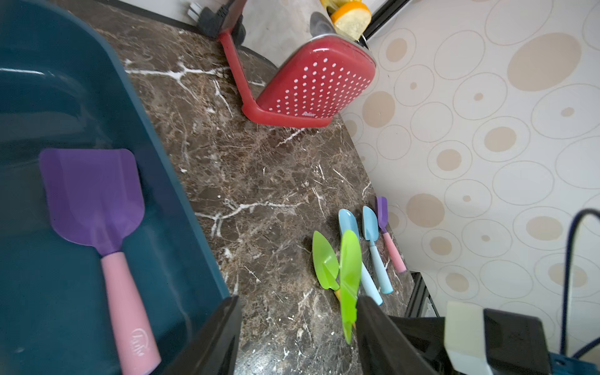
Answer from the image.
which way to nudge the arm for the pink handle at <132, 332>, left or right left
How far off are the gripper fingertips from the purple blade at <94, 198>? 8.9in
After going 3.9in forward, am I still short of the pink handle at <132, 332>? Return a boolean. false
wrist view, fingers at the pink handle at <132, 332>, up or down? down
